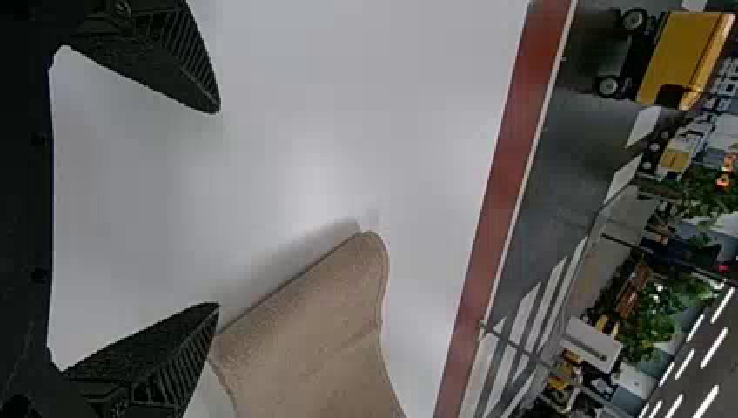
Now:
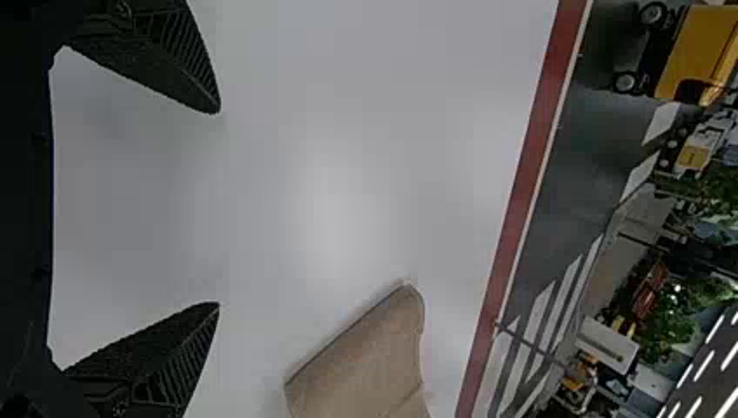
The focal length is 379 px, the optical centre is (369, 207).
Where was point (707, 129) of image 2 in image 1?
[687, 133]
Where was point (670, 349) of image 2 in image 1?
[653, 347]
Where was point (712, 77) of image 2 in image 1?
[691, 82]
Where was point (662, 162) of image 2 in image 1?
[645, 165]
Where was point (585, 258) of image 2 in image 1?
[570, 260]
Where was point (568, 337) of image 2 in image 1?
[553, 337]
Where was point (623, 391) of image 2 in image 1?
[608, 389]
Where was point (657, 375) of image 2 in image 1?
[639, 373]
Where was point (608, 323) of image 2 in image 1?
[592, 323]
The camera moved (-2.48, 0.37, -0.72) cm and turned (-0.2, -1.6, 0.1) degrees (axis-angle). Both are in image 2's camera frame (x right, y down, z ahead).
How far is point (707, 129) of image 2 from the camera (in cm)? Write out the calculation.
In image 1: (687, 133)
Lens distortion: small
Without the rotation = (687, 133) rotated by (0.2, 1.6, -0.1) degrees = (706, 129)
Parallax in x = 706 - 707 = -1 px, too small to triangulate
Depth ~ 725.0 cm
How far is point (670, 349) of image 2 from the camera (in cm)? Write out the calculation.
In image 1: (653, 347)
Lens distortion: small
Without the rotation = (653, 347) rotated by (0.2, 1.6, -0.1) degrees = (670, 348)
Parallax in y = 348 - 349 = -1 px, too small to triangulate
Depth ~ 835.4 cm
